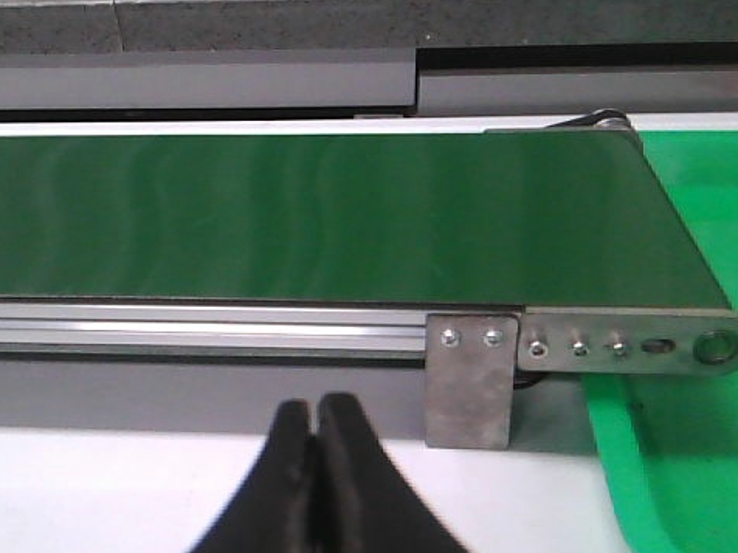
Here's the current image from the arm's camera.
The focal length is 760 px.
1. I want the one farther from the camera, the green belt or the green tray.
the green belt
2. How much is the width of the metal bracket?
3.4 cm
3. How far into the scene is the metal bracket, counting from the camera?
29.6 cm
